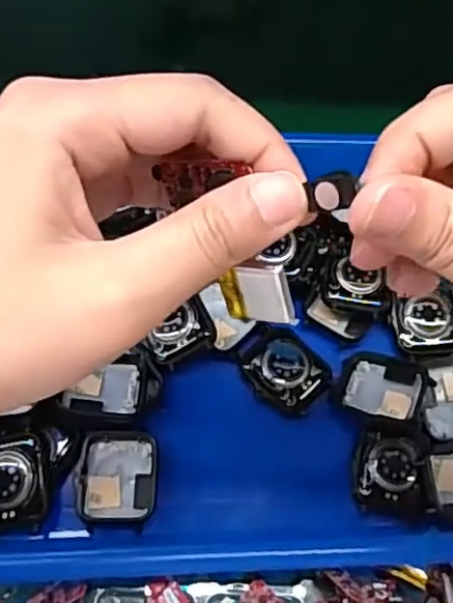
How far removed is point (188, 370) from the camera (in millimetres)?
344

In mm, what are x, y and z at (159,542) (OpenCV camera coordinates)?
(-31, 109, 312)

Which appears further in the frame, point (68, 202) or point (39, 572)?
point (39, 572)

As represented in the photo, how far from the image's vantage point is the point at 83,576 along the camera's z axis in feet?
0.985

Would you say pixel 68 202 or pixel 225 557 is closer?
pixel 68 202

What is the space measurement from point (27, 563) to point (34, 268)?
0.654ft

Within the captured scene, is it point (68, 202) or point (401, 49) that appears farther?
point (401, 49)

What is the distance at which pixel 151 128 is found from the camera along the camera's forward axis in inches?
6.04

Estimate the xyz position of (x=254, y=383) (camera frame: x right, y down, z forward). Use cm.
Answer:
(1.4, 4.2, 34.5)

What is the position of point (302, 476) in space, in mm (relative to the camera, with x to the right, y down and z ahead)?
(37, 84, 330)

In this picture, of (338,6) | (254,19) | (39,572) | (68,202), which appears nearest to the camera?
(68,202)

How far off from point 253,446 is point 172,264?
204 mm

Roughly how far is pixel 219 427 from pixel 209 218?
19.9 centimetres

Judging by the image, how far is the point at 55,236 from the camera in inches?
5.68

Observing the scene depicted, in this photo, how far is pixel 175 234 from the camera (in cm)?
15.0

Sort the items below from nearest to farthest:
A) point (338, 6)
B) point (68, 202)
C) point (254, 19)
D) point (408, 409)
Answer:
point (68, 202) < point (408, 409) < point (254, 19) < point (338, 6)

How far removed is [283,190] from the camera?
0.160 meters

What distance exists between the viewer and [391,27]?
52.36 inches

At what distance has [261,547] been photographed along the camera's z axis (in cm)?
31.8

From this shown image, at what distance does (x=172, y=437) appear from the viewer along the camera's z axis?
32.9 cm

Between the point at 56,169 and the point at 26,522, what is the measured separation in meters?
0.213

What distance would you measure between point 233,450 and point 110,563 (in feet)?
0.247

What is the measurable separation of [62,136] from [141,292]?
0.126 feet
